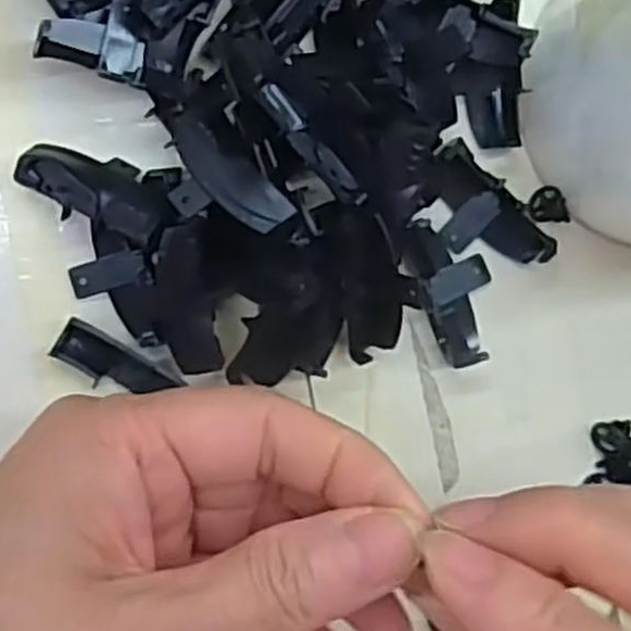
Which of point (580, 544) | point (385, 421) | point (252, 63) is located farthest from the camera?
point (385, 421)

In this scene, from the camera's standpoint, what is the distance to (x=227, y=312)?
0.235 meters

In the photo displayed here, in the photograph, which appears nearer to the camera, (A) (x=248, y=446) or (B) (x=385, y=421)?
(A) (x=248, y=446)

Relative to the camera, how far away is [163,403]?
0.577ft

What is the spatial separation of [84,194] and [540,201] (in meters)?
0.129

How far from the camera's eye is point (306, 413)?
188mm

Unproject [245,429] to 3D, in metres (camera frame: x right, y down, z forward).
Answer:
(-0.015, 0.023, 0.182)

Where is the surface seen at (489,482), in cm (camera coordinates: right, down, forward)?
(4.8, 4.6, 25.9)

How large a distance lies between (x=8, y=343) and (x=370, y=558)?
11.2 cm

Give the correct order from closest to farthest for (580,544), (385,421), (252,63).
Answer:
(580,544) < (252,63) < (385,421)

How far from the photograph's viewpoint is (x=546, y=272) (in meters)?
0.257

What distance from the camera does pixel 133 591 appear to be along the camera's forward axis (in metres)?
0.160

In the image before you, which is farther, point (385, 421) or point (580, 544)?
point (385, 421)

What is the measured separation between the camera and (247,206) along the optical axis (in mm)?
207

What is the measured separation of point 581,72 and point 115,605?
0.185m

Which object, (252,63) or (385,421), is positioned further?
(385,421)

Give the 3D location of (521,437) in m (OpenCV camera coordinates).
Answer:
(0.058, 0.034, 0.260)

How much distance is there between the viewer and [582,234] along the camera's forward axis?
25.8cm

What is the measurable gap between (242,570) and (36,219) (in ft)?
0.363

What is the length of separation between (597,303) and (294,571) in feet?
0.445

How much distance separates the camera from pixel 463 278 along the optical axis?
0.252 m

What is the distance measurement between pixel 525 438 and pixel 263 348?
3.29 inches

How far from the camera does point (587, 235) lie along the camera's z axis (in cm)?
25.8
